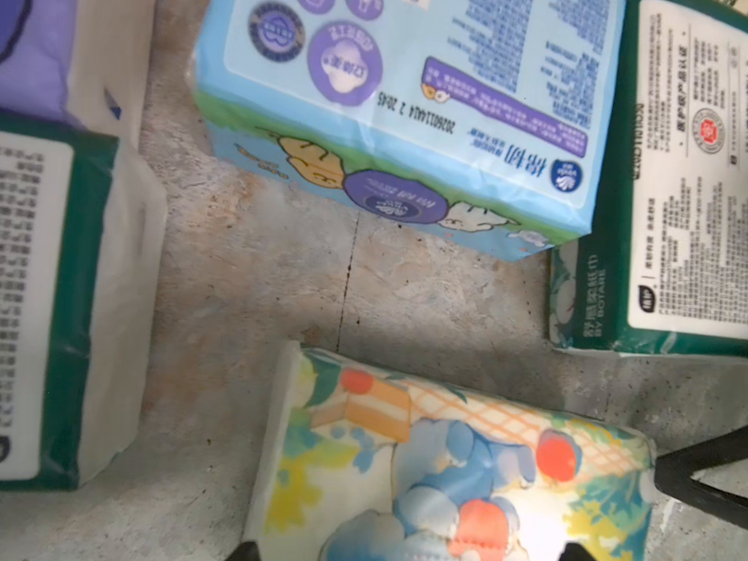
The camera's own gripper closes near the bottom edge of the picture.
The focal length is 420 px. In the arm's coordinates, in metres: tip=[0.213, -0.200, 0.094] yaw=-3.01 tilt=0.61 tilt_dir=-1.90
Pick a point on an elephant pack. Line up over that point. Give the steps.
Elephant pack: at (441, 520)
Spot straight below the gripper: (375, 502)
Gap right in the picture ≈ 0.020 m
Gap up in the picture ≈ -0.007 m
Picture right, in the arm's axes = (cos(yaw), sin(yaw)) = (cos(-3.01), sin(-3.01)) = (-0.991, -0.131)
Picture up, in the arm's axes = (-sin(yaw), cos(yaw)) = (0.131, -0.991)
Move = gap right × picture right + gap up × picture up = 0.020 × (-0.991, -0.131) + (-0.007) × (0.131, -0.991) = (-0.021, 0.004) m
Target = tip + move = (0.213, -0.200) + (-0.021, 0.004) = (0.192, -0.196) m
Distance to move = √((-0.021)² + 0.004²) = 0.021 m
Lined up before the move (within 0.02 m)? 0.021 ≥ 0.02, so no
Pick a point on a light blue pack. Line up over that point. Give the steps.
Light blue pack: at (402, 84)
Spot straight below the gripper: (375, 502)
Gap right in the picture ≈ 0.006 m
Gap up in the picture ≈ 0.121 m
Picture right, in the arm's axes = (cos(yaw), sin(yaw)) = (cos(-3.01), sin(-3.01)) = (-0.991, -0.131)
Picture up, in the arm's axes = (-sin(yaw), cos(yaw)) = (0.131, -0.991)
Move = gap right × picture right + gap up × picture up = 0.006 × (-0.991, -0.131) + 0.121 × (0.131, -0.991) = (0.010, -0.121) m
Target = tip + move = (0.213, -0.200) + (0.010, -0.121) = (0.223, -0.321) m
Distance to move = √(0.010² + (-0.121)²) = 0.121 m
Lined up before the move (within 0.02 m)? 0.121 ≥ 0.02, so no
